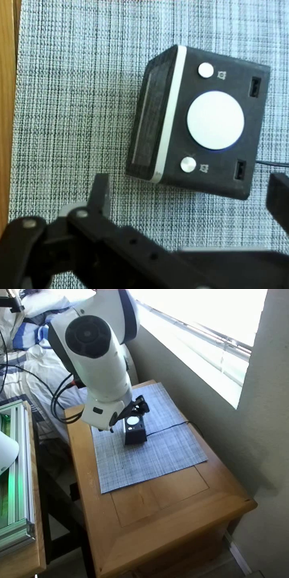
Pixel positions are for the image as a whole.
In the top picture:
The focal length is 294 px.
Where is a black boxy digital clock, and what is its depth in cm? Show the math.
Pixel: (196, 120)
Edges: (185, 188), (212, 52)
Size in the image = √((212 - 185)² + (188 - 52)²) = 139 px
Actual size ≈ 9.6 cm
Distance from the camera = focal length · actual size / size in the image = 294 · 9.6 / 139 = 20.3 cm
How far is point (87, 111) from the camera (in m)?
0.262
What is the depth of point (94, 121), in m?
0.262
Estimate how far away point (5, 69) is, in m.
0.256
